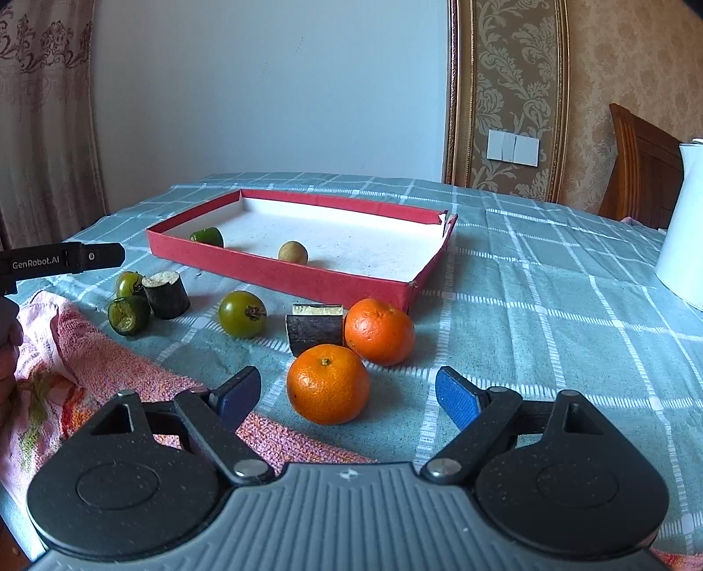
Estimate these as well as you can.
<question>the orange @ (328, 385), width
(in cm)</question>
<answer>4.2 centimeters</answer>
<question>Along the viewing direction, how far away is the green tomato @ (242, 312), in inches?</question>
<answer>8.4 inches</answer>
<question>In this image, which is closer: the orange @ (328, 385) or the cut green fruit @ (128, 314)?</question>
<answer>The orange</answer>
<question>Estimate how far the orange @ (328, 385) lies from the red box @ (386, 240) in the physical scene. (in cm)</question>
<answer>25.4 centimeters</answer>
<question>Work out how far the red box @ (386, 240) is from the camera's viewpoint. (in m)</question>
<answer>0.377 meters</answer>
